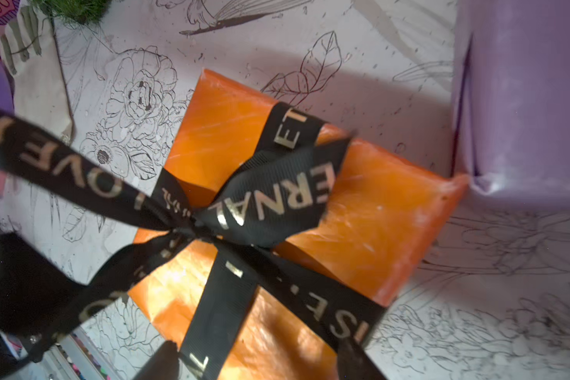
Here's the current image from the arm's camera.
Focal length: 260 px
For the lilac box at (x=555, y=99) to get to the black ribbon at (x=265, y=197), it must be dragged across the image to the left.
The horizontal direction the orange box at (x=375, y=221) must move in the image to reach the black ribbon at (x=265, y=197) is left.
